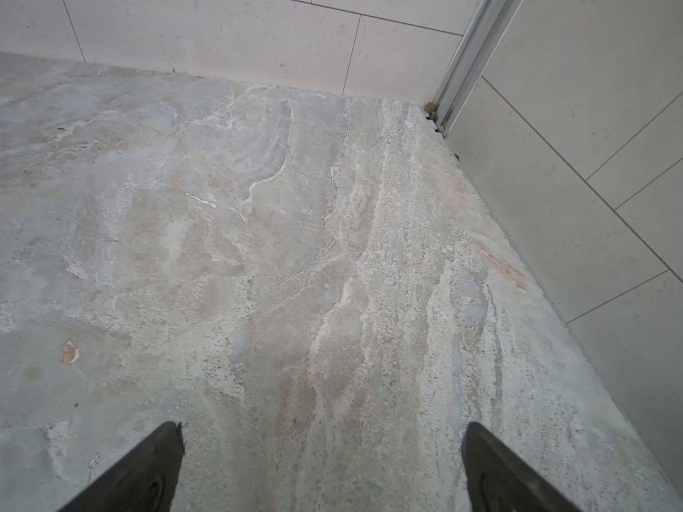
> Check if pixel (97, 361) is closer to camera than pixel (503, 74). Answer yes or no.
Yes.
> Check if pixel (652, 79) is closer to camera than pixel (317, 446). Answer yes or no.
No.
> Check if pixel (551, 303) is closer to camera than pixel (2, 226). Answer yes or no.
No.
> Could you work out the distance between pixel (652, 79) and pixel (2, 226)? A rough figure will do. Write numbers in words.
Nineteen inches.
